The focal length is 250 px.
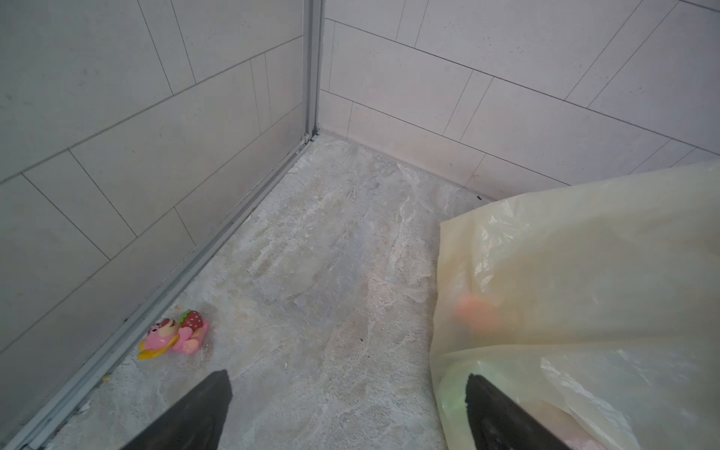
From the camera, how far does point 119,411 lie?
256mm

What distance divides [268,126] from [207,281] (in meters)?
0.26

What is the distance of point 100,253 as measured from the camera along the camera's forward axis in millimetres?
272

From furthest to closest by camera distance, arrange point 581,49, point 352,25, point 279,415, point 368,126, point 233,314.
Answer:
point 368,126
point 352,25
point 581,49
point 233,314
point 279,415

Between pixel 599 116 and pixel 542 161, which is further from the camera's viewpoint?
pixel 542 161

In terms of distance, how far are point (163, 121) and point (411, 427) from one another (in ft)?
1.38

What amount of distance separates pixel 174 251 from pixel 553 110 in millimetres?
674

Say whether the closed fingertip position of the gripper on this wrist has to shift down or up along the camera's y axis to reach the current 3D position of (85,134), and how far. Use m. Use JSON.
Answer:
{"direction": "up", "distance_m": 0.136}

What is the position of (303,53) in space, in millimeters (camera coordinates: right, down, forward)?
(-81, -300, 439)

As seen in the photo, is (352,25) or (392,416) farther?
(352,25)

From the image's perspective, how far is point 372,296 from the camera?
0.37 m

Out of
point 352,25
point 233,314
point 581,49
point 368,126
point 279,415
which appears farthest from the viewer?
point 368,126

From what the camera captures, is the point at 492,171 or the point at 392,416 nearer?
the point at 392,416

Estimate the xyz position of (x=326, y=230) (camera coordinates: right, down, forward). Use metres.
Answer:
(-0.040, -0.010, 0.420)

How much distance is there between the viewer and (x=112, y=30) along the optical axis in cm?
20.7

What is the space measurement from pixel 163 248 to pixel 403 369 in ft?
1.16

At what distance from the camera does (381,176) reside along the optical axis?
51.8 cm

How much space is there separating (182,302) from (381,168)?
0.41 meters

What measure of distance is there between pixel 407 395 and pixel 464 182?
0.47 meters

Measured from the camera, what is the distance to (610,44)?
38.1 centimetres

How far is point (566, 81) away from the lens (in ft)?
1.40

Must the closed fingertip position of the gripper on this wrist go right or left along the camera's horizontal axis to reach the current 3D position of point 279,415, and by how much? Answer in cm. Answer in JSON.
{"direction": "left", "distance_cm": 7.5}

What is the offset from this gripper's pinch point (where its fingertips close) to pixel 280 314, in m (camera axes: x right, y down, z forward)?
(-0.091, 0.045, 0.239)

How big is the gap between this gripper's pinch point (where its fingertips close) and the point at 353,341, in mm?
246

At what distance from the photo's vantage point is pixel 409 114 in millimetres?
559

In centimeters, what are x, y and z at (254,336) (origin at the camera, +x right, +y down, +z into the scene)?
(-11.9, 11.6, 31.3)

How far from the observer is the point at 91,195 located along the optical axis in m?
0.24
